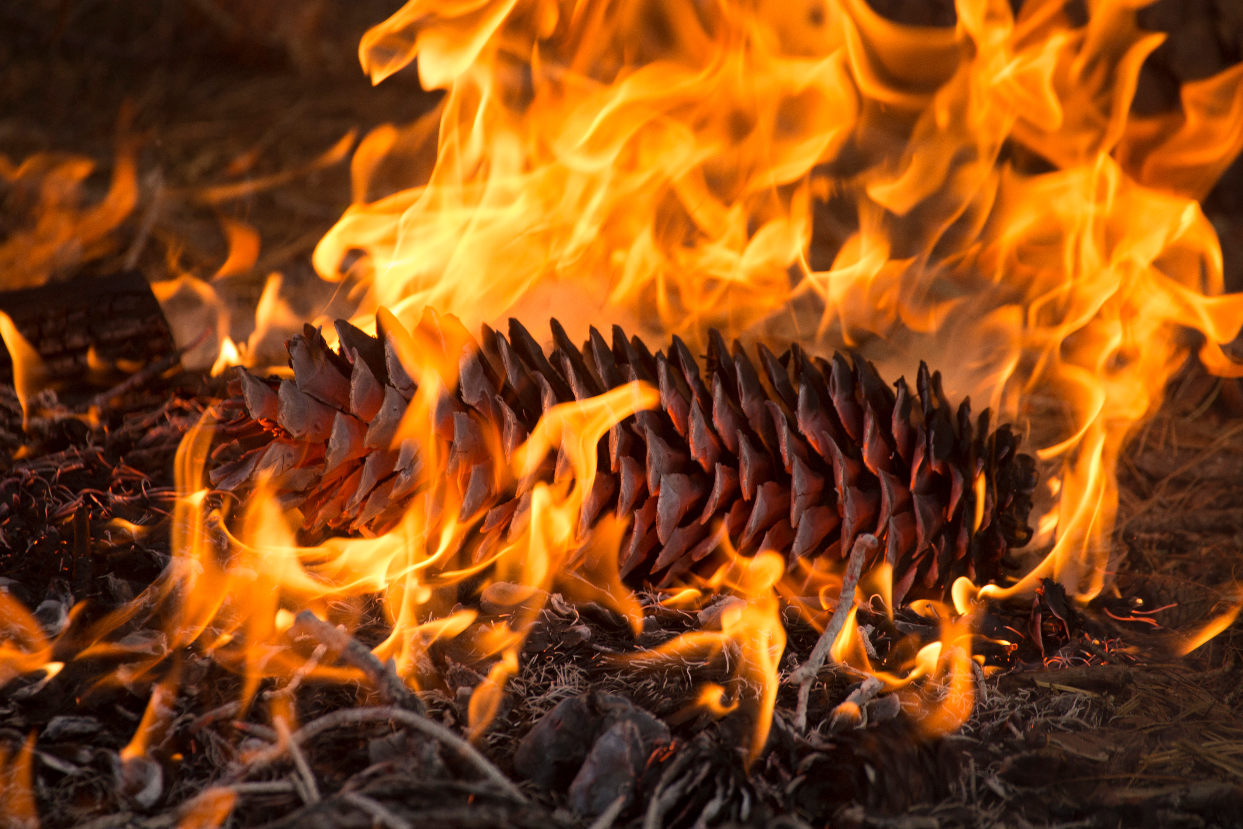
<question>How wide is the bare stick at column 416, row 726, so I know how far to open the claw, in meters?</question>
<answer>~0.005 meters</answer>
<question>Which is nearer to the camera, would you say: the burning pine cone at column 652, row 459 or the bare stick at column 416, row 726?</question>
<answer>The bare stick</answer>
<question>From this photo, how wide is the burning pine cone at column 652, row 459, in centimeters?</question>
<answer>~9.7 centimeters</answer>
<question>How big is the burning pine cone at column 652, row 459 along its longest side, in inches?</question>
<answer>~13.6 inches</answer>
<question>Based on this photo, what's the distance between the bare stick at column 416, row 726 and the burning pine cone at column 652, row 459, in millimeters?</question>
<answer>~152 millimeters</answer>
